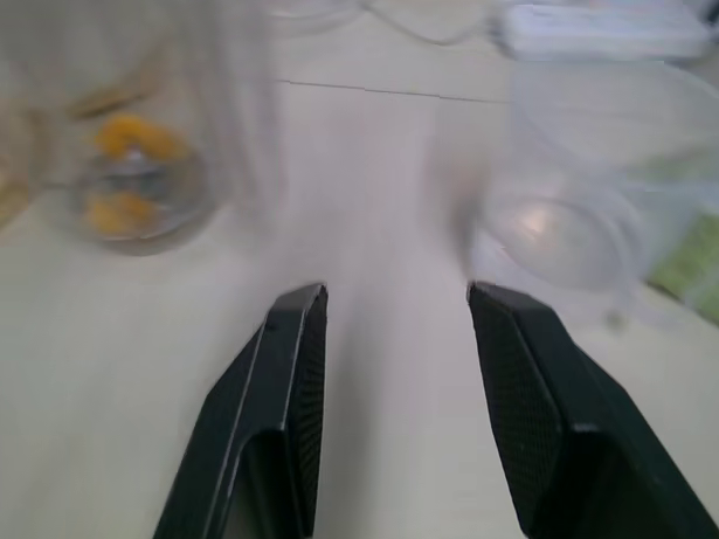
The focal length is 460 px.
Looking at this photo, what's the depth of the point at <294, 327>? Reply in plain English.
Somewhere near 7.4 cm.
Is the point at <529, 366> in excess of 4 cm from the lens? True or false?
true
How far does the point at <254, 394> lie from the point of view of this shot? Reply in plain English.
Close to 6.4 cm.
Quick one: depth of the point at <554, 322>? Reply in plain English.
That's 7.3 cm.
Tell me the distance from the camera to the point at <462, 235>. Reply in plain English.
About 28.0 cm.
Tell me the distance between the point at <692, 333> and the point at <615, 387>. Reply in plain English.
About 23.3 cm apart.
